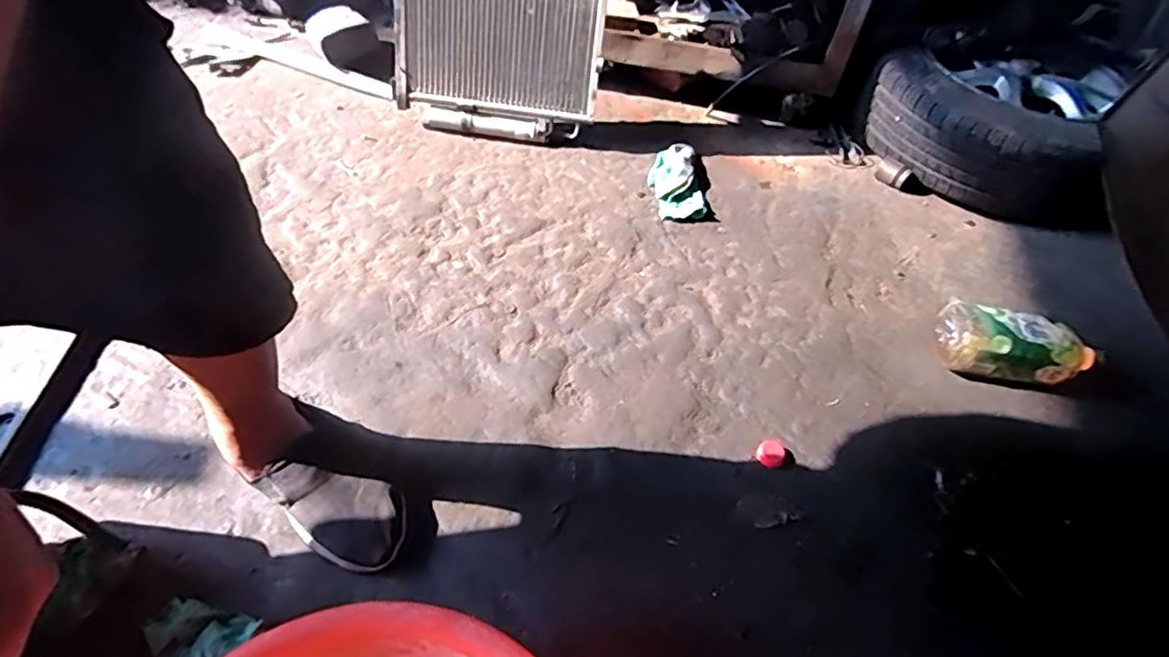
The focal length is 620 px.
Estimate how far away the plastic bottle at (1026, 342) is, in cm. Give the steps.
Edge pixels: (934, 330), (1097, 360)
Actual size ≈ 23.3 cm
Size in pixels = √((1097 - 934)² + (360 - 330)²) = 166 px
Depth = focal length · actual size / size in pixels = 620 · 23.3 / 166 = 87.0 cm
